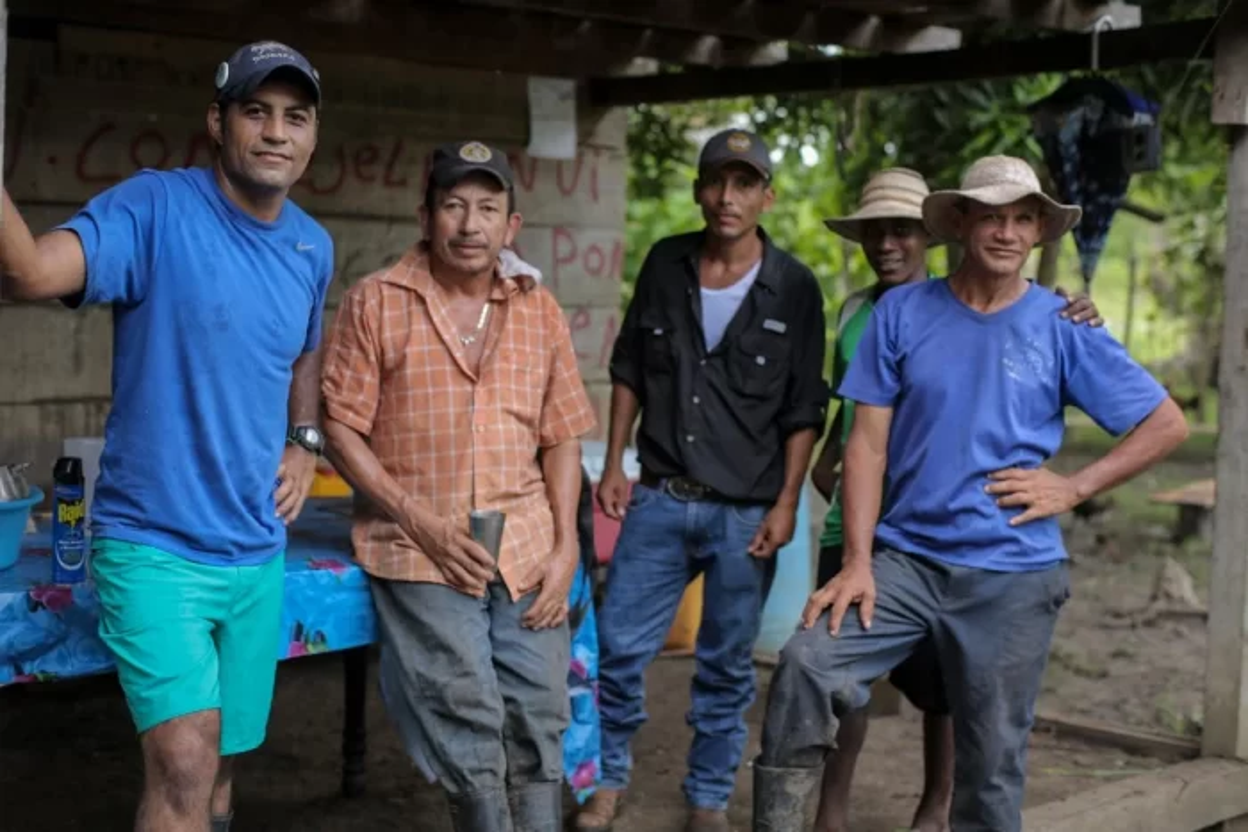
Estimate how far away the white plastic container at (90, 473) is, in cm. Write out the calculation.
Edges: (101, 437), (87, 519)
Real size: about 33.3 cm
Size in the image = sqrt((101 - 87)^2 + (519 - 437)^2) = 83 px
Focal length: about 1600 px
Depth = focal length * real size / size in the image = 1600 * 33.3 / 83 = 641.9 cm
